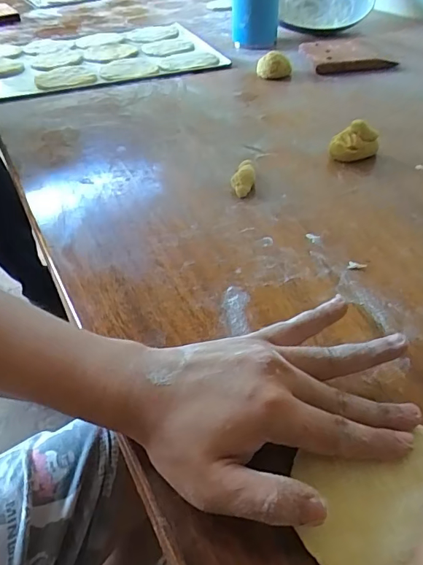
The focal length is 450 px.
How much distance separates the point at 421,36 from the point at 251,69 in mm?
417

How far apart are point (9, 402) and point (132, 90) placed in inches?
34.36

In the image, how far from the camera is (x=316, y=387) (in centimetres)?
26.3

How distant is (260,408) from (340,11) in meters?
1.052

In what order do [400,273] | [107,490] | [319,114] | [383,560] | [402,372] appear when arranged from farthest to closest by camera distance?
[319,114], [107,490], [400,273], [402,372], [383,560]

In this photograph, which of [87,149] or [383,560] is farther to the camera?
[87,149]

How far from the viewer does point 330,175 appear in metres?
0.521

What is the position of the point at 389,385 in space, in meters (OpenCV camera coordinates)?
(0.119, 0.068, 0.303)

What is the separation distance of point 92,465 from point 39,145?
40.6 centimetres

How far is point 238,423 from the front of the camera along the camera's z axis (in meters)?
0.234

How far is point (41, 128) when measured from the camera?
0.648 m

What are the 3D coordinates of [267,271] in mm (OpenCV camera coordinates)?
(48, -10, 393)

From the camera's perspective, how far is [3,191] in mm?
957

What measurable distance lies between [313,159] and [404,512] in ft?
1.363

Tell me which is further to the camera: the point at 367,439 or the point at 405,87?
the point at 405,87

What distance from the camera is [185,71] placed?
31.78 inches

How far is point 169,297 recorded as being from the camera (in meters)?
0.372

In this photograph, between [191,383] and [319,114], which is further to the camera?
[319,114]

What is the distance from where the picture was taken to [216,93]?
2.401 ft

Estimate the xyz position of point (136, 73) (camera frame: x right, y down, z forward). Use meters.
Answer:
(-0.131, -0.363, 0.789)

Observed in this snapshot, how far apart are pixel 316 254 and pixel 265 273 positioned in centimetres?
5.4

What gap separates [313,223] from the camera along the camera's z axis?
1.460ft

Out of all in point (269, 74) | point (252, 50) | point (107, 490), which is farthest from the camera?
point (252, 50)
